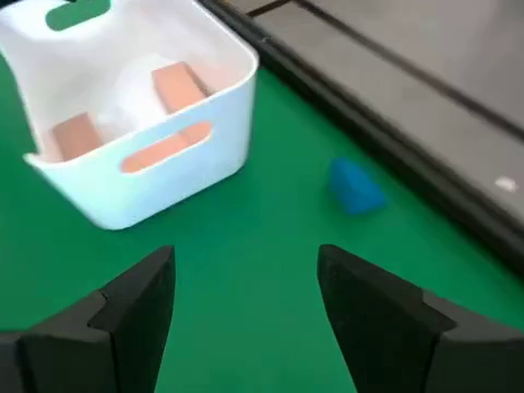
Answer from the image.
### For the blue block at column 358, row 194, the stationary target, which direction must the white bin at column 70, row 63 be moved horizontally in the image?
right

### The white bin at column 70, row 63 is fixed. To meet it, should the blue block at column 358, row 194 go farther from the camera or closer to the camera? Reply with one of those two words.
farther

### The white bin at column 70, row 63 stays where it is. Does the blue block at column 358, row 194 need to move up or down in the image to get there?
up

